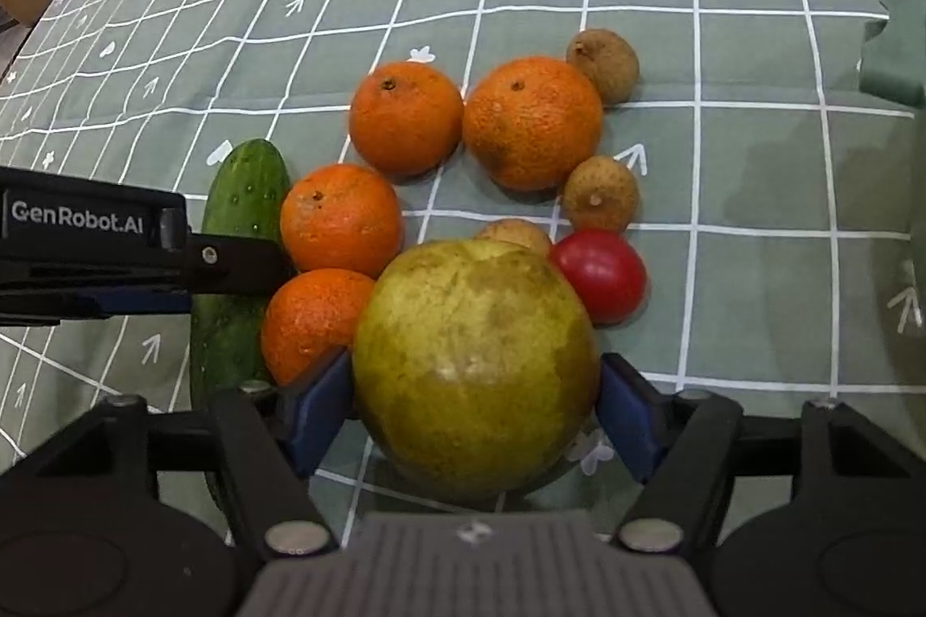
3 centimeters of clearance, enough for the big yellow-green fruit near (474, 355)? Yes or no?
No.
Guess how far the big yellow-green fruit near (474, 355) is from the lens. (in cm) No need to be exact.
Around 11 centimeters.
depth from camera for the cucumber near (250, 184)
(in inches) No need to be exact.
The cucumber near (250, 184) sits about 9 inches away.
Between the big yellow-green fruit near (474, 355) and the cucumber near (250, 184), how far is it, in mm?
roughly 145 millimeters
